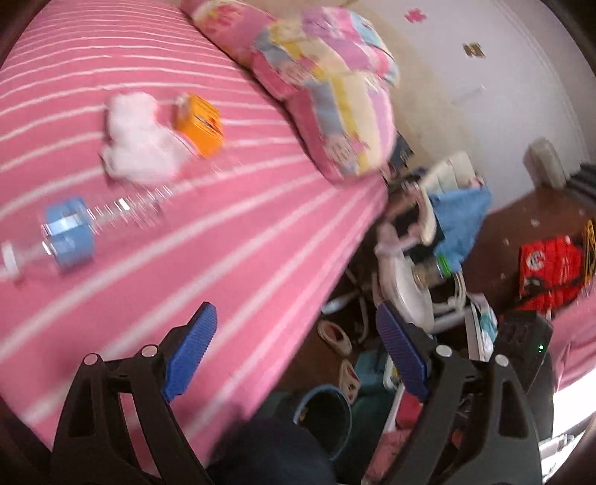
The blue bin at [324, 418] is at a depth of 0.618 m.
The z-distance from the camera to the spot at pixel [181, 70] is 0.383 m.
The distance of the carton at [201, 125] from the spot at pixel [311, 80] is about 0.415 m.
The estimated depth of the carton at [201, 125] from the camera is 0.284 m.
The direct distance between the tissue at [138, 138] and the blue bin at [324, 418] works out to 0.891 m.
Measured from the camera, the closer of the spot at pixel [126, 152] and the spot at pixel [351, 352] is the spot at pixel [126, 152].
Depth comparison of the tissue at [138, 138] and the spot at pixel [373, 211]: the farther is the spot at pixel [373, 211].
